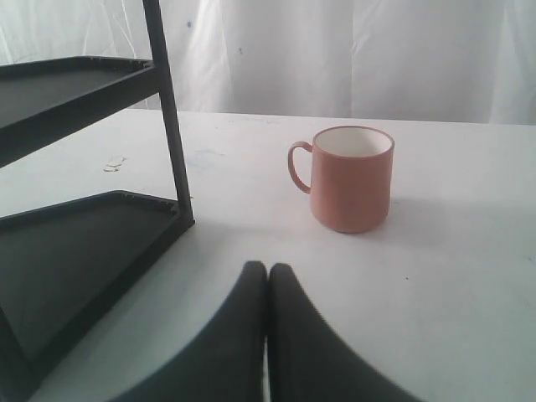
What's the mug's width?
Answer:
0.112 meters
